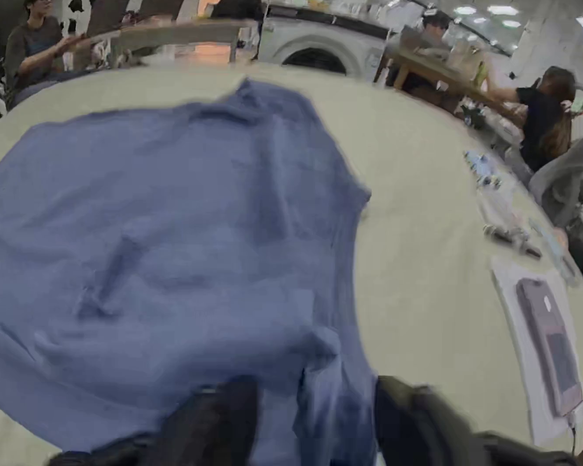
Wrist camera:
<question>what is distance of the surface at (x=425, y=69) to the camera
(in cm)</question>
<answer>99.6 cm</answer>
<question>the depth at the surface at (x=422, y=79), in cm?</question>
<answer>103.2 cm</answer>
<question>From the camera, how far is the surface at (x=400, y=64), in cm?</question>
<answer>103.2 cm</answer>
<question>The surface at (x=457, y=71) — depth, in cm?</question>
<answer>95.4 cm</answer>
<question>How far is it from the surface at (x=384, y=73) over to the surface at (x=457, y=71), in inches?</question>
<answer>16.0 in</answer>
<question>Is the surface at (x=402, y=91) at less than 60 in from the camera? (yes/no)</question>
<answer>yes</answer>
